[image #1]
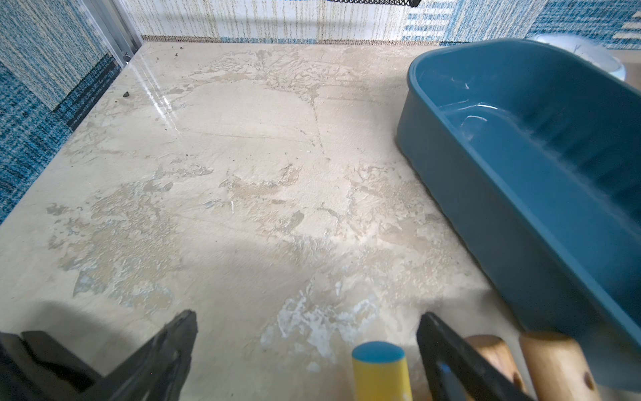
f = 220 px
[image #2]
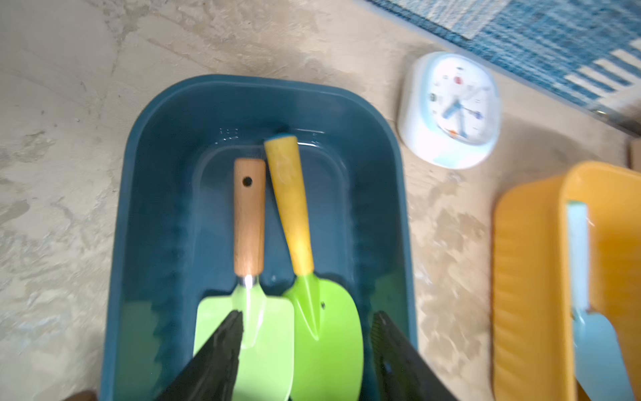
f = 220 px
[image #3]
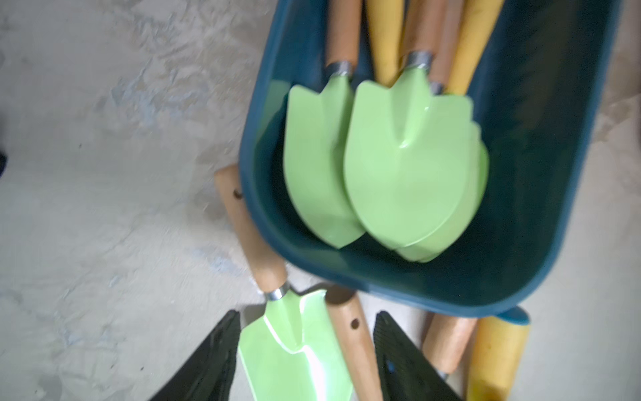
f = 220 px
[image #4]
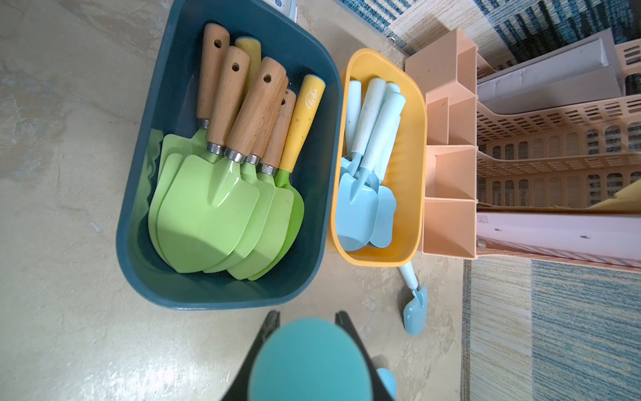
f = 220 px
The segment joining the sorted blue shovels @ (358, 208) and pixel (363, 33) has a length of twenty-seven centimetres.
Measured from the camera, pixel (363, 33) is thirty-six centimetres away.
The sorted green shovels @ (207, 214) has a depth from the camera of twenty centimetres.
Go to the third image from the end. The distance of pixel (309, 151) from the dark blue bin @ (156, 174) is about twelve centimetres.
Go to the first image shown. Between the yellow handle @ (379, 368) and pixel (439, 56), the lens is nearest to the yellow handle @ (379, 368).
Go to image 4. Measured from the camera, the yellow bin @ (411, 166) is thirty-four centimetres away.
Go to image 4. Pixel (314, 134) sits twenty-seven centimetres from the camera.
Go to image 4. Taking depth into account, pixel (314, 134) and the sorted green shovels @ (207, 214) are fourteen centimetres apart.
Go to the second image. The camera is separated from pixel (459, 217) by twenty-three centimetres.
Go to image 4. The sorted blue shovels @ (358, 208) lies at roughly twenty-nine centimetres from the camera.
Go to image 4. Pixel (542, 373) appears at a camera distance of forty-six centimetres.
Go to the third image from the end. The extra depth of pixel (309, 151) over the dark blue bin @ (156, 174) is seven centimetres.
